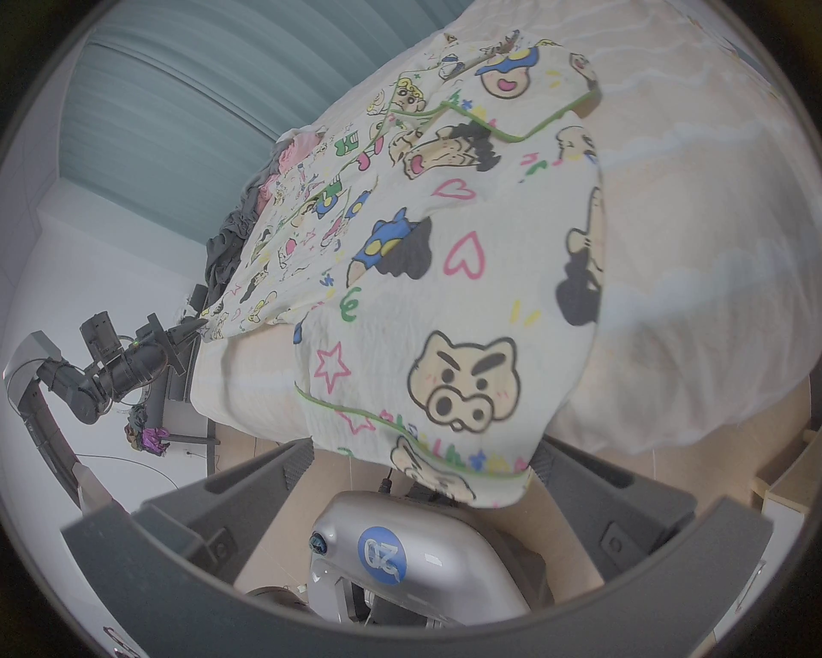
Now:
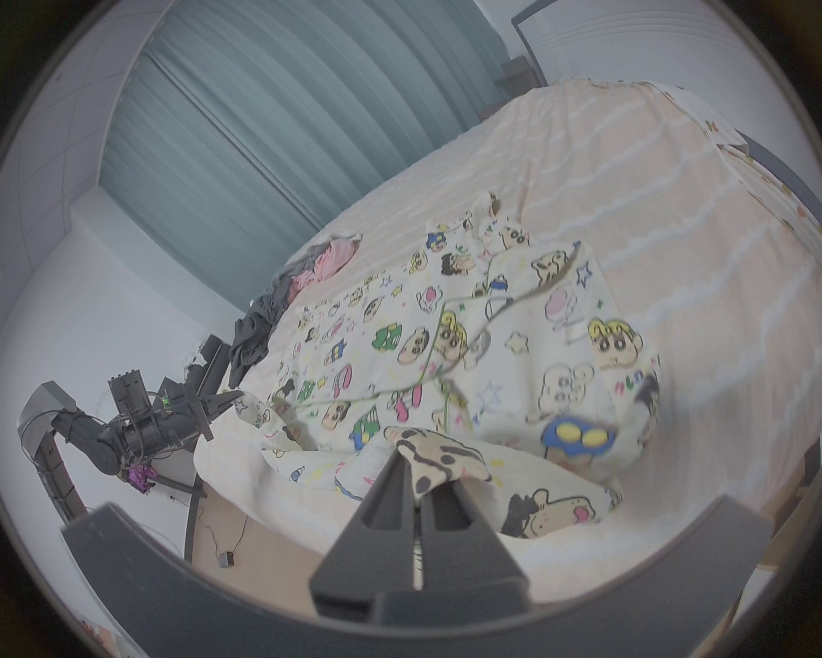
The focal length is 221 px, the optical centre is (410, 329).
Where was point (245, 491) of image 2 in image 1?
[219, 394]
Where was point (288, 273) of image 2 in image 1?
[255, 184]
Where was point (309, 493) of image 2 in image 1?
[260, 353]
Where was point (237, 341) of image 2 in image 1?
[210, 260]
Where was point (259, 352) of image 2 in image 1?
[232, 265]
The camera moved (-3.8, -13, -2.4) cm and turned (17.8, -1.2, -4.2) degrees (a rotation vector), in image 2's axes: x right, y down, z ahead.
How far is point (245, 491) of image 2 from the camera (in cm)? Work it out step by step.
In image 1: (219, 394)
Lens distortion: too large to triangulate
Depth ≈ 31.6 cm
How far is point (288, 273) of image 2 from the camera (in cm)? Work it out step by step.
In image 1: (255, 184)
Lens distortion: too large to triangulate
Depth ≈ 73.8 cm
